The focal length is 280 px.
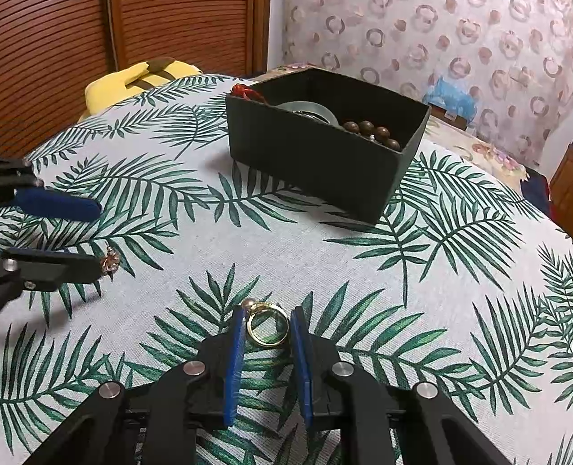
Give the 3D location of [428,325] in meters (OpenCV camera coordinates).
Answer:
(0.077, 0.048, 0.130)

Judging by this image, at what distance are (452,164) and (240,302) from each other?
25.2 cm

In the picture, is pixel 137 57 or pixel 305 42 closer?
pixel 137 57

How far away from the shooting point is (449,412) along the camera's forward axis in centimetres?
5.5

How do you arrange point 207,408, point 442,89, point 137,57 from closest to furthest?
point 207,408 → point 137,57 → point 442,89

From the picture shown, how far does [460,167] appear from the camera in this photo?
0.246 meters

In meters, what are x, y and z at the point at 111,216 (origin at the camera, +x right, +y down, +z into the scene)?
(-0.122, -0.013, 0.167)

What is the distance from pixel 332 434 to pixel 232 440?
4.1 cm

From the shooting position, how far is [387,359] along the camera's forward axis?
0.117 meters

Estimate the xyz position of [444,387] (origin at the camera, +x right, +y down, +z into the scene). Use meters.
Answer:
(0.081, 0.075, 0.106)

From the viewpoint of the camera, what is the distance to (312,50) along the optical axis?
6.044ft

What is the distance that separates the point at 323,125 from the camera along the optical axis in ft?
0.493

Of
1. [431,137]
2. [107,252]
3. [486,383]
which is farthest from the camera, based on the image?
[431,137]

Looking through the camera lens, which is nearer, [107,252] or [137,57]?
[107,252]

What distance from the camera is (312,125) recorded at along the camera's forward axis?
0.154 meters

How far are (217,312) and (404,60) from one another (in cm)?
209.8

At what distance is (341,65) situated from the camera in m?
1.824

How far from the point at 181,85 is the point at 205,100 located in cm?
9.8

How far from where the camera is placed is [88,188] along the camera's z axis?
7.36 inches

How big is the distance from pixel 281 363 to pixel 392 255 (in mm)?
93

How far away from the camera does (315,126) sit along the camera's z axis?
15.4 centimetres

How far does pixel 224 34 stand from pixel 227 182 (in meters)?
1.158

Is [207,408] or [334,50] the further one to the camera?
[334,50]
